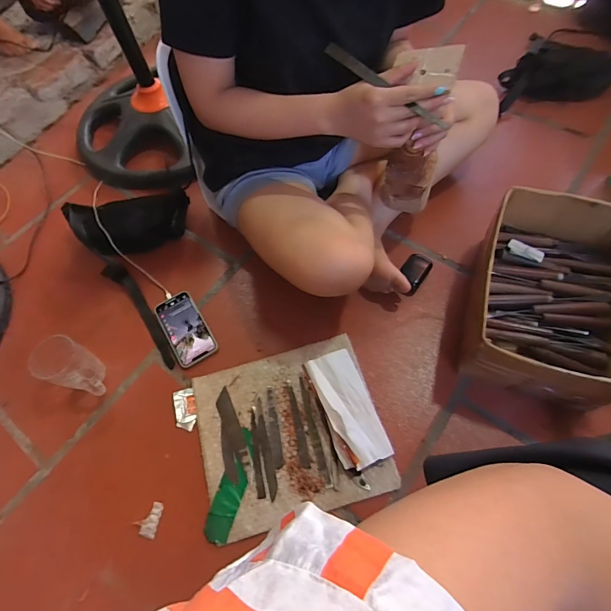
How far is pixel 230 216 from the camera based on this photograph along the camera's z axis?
0.720m

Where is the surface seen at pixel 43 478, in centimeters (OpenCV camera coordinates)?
(-45.4, 30.1, 64.9)

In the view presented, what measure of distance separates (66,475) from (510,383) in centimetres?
76.6

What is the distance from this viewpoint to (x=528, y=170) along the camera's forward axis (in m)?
0.849

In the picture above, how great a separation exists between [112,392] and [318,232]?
0.497m

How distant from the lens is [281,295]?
772mm

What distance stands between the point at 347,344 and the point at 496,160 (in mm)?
605

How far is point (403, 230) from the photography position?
817 millimetres

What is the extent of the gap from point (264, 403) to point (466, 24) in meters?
1.151

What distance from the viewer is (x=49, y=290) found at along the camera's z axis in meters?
0.814

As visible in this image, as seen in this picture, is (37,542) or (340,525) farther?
(37,542)

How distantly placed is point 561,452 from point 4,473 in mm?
832

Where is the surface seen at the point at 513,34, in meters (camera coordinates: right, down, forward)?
(0.547, -0.714, 0.985)

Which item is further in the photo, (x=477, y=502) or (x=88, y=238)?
(x=88, y=238)

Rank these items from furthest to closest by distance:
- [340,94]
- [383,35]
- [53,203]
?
[53,203] → [383,35] → [340,94]

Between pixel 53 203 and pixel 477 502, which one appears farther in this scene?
pixel 53 203

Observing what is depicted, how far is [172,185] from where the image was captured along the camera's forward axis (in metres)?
0.849

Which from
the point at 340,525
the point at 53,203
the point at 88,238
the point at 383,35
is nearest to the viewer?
the point at 340,525

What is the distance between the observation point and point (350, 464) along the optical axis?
0.590 m

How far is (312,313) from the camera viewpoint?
0.742 m

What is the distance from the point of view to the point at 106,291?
0.798 meters

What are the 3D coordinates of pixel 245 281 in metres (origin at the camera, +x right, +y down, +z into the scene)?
(-0.128, -0.051, 0.795)

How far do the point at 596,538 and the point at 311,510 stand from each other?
14.7 centimetres
